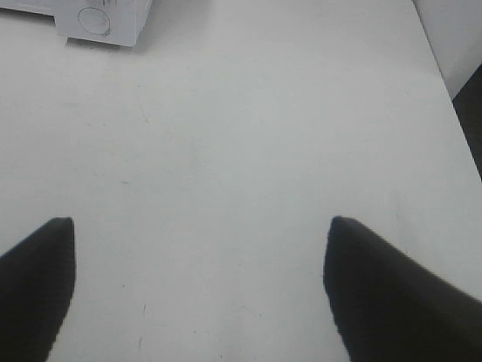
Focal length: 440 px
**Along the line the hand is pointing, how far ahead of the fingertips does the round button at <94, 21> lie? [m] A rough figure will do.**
0.41 m

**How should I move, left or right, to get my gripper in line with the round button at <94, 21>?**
left

